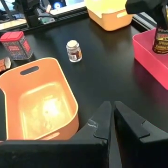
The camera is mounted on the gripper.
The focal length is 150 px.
Is the fingertip distance to the yellow-lidded dark jar at [166, 32] shorter than 40 cm? Answer: Yes
